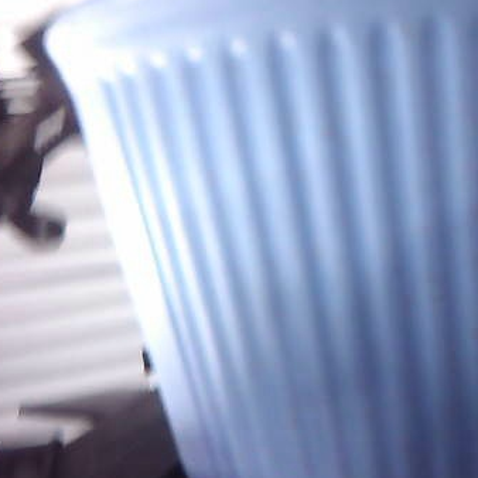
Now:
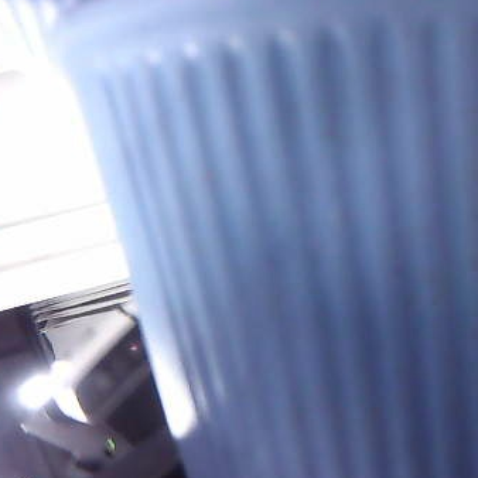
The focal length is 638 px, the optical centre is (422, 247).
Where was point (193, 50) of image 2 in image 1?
moved
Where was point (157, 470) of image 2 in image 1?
on the gripper
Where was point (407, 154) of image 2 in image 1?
moved
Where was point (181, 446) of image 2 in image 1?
on the gripper
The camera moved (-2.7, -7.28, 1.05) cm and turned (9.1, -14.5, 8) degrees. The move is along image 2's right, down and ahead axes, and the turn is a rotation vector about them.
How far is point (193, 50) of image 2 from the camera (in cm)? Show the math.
Same point in image 1: it moved, so can't triangulate
Depth ≈ 5.8 cm
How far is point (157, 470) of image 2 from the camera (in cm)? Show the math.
Same point in image 1: it moves with the camera, so can't triangulate
Depth ≈ 8.9 cm
